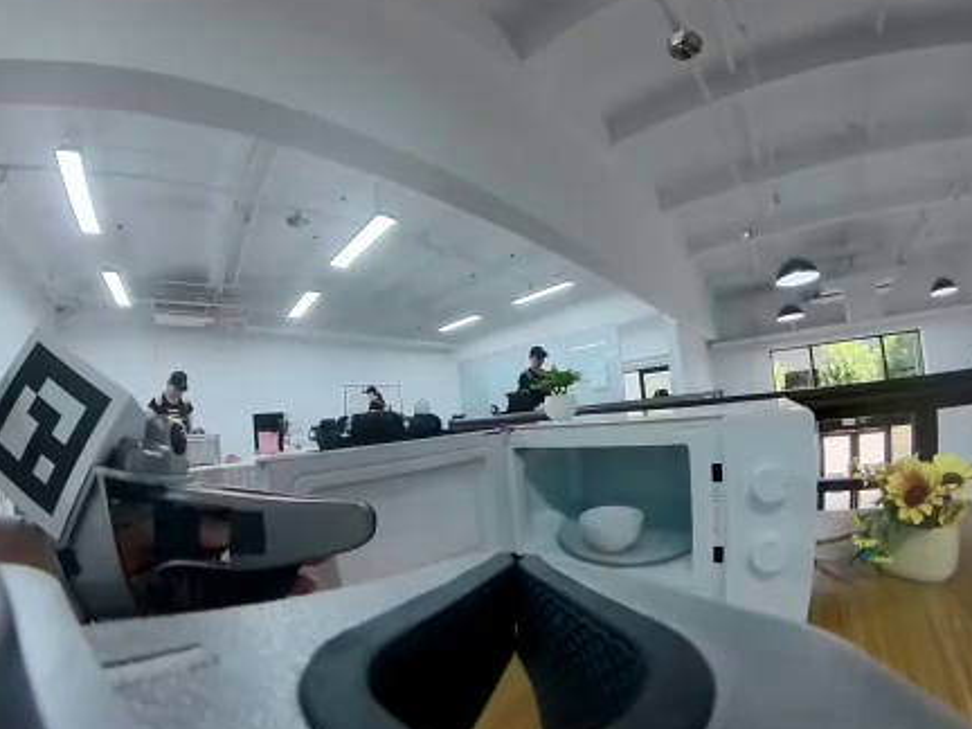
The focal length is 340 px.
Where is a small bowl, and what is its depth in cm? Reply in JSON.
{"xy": [610, 527], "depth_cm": 49.4}
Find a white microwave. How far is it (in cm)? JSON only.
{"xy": [721, 484], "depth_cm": 36.3}
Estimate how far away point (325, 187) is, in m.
2.866
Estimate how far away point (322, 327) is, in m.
5.261
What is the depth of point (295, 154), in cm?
234.4
